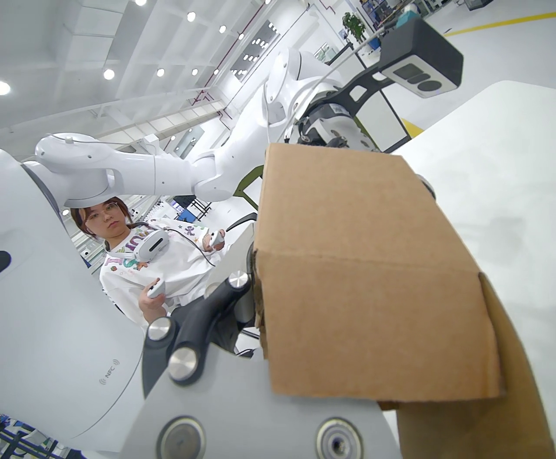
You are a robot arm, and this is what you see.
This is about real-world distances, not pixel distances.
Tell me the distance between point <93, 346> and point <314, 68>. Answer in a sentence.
It's about 0.524 m.
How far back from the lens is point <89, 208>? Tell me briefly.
0.746 m or so.
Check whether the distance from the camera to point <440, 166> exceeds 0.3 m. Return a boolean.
True
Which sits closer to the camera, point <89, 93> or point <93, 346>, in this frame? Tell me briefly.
Point <93, 346>, I think.
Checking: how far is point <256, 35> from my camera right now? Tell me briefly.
About 5.251 m.
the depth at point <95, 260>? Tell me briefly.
Around 4.215 m.
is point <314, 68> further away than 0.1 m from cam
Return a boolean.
True
